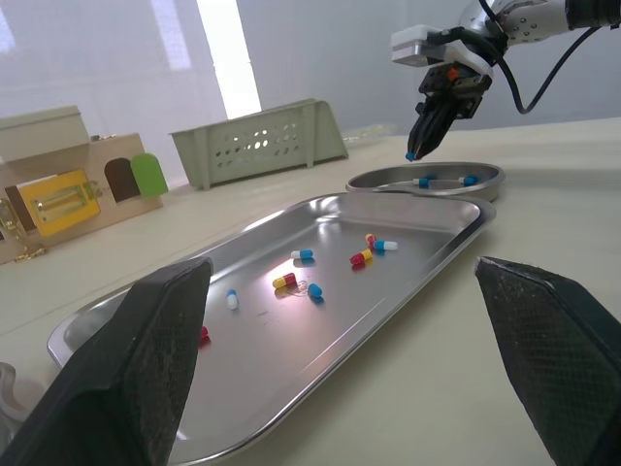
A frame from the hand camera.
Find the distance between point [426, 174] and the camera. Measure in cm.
Close to 47.6 cm.
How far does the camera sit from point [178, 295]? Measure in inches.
The camera is 3.0 in from point [178, 295].
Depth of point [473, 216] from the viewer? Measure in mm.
Point [473, 216] sits about 318 mm away.
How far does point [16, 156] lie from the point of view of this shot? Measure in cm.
Depth: 55.6 cm.
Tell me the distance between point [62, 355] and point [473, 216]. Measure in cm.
Estimated: 31.7 cm.
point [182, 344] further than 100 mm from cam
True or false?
False.
